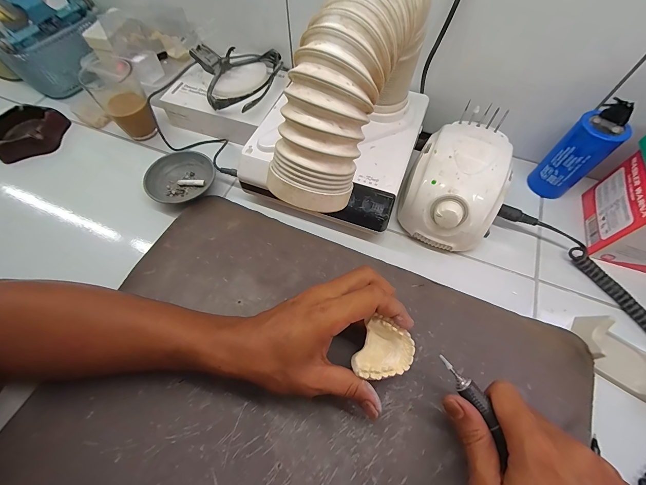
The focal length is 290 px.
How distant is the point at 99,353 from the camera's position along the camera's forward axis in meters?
0.241

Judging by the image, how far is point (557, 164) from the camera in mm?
354

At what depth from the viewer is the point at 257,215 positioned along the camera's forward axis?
0.380 m

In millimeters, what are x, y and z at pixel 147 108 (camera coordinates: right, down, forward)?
(-259, -198, 421)

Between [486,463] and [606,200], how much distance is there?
33.3 centimetres

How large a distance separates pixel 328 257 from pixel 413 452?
0.207 metres

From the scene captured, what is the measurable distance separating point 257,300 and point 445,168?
0.255 m

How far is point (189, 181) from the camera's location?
15.43 inches

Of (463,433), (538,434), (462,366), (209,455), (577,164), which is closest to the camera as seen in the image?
(538,434)

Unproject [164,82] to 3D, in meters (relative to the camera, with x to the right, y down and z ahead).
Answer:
(-0.249, -0.250, 0.449)

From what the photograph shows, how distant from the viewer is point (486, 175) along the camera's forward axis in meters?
0.309

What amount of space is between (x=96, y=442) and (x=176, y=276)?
0.165m

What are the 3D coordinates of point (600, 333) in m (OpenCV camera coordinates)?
(0.274, 0.089, 0.282)

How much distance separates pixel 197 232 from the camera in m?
0.362

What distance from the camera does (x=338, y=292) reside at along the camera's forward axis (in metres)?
0.250

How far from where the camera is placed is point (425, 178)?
323 millimetres

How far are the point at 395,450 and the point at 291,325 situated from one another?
149mm

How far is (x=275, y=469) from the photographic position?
0.249 m

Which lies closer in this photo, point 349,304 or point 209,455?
point 349,304

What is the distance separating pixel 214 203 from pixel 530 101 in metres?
0.434

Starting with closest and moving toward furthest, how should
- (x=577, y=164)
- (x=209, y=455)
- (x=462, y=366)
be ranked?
1. (x=209, y=455)
2. (x=462, y=366)
3. (x=577, y=164)

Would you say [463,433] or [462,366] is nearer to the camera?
[463,433]

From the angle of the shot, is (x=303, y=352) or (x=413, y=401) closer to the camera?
(x=303, y=352)
